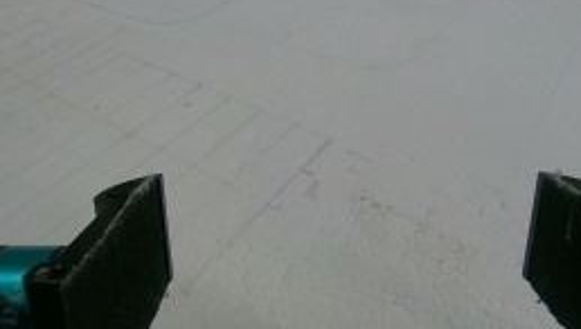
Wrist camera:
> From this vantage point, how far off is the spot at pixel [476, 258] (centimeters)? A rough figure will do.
17 centimeters
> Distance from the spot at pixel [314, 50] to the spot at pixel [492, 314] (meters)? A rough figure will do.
0.18 meters
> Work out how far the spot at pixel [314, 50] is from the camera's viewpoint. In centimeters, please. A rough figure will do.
28 centimeters
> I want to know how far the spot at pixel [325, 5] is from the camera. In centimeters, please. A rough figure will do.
32 centimeters
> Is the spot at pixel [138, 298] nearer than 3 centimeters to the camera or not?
no
